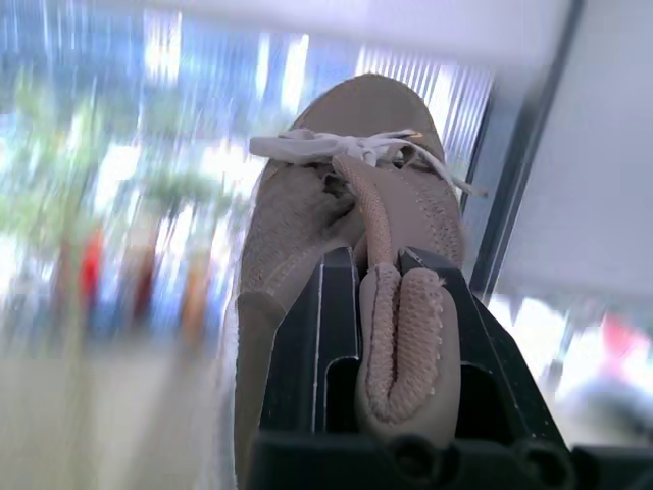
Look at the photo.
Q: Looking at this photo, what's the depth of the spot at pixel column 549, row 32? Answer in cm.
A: 78.5 cm
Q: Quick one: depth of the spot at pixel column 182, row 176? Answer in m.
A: 0.941 m
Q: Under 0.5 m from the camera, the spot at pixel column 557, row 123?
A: no
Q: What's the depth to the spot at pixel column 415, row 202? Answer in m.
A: 0.115 m
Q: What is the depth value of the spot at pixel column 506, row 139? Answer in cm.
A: 82.0 cm
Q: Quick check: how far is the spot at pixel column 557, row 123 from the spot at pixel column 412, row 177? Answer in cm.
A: 81.9 cm
